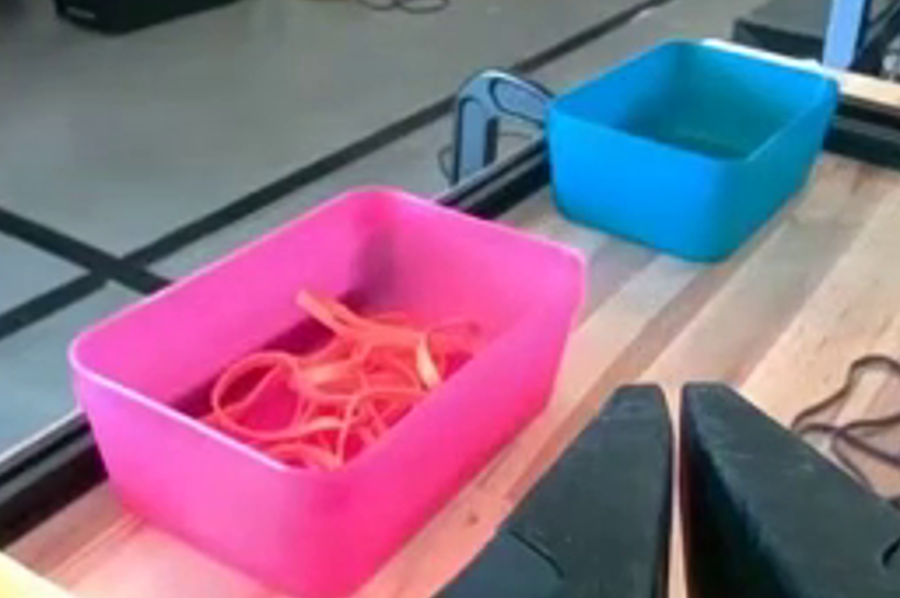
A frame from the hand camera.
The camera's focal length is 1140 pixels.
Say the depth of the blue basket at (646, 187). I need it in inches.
It's about 24.9 in away.
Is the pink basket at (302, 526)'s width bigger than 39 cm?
No.
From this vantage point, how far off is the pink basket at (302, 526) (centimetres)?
It's 36.8 cm away.
